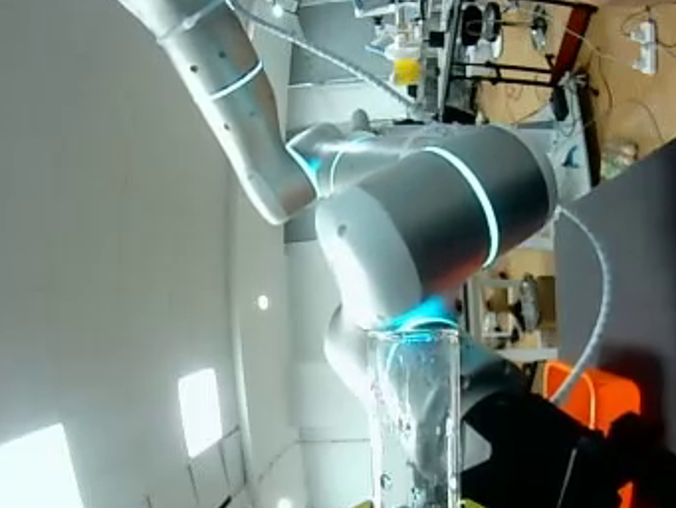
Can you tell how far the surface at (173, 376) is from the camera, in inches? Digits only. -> 109.8
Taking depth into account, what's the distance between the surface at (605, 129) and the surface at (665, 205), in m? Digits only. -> 1.785
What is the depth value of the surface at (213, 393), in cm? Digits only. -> 327.4
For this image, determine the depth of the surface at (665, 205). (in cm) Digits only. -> 30.6
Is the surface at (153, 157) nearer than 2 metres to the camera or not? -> No.
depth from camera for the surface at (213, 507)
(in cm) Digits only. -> 286.0
